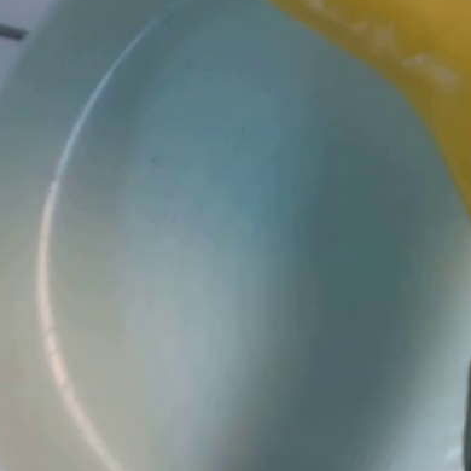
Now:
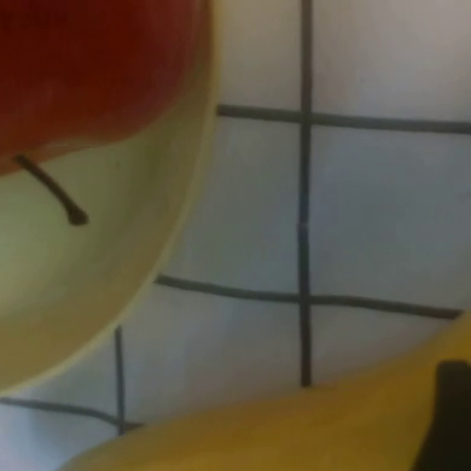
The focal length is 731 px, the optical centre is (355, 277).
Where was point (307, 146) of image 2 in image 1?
out of view
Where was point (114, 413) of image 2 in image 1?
out of view
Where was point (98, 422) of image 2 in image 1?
out of view
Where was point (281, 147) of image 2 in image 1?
out of view
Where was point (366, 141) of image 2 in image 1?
out of view
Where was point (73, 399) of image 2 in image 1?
out of view
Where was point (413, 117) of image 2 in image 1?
out of view
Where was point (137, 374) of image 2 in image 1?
out of view
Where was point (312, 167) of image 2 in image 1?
out of view
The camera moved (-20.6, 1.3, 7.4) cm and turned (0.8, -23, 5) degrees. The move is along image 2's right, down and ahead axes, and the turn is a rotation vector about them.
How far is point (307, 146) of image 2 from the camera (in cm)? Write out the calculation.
Match in image 1: out of view, so can't triangulate
Estimated depth: about 18.3 cm
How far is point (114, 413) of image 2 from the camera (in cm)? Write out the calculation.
Match in image 1: out of view, so can't triangulate
Estimated depth: about 22.5 cm
